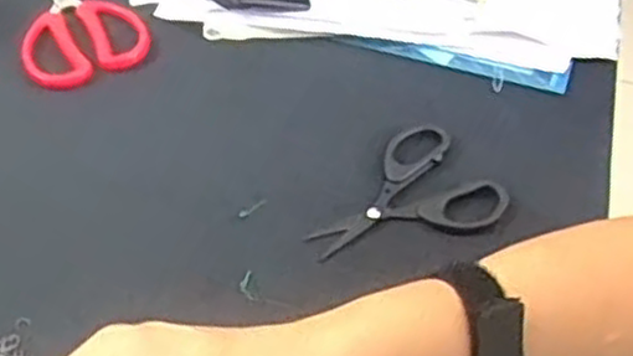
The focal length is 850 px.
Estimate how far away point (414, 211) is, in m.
0.476
